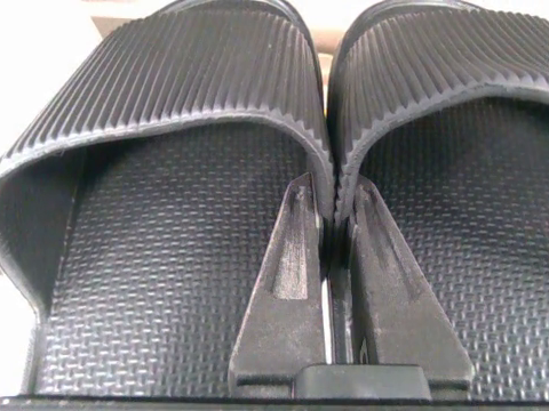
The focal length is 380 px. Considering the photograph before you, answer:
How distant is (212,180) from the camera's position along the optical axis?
17.7cm

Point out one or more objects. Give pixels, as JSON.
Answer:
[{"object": "black slippers", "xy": [168, 228]}]

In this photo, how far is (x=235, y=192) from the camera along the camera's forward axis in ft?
0.570

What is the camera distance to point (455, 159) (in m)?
0.162

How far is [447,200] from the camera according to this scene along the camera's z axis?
0.156 metres

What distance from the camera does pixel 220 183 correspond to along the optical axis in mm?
176

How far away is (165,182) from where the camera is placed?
7.11 inches

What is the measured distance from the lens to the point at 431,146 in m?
0.163
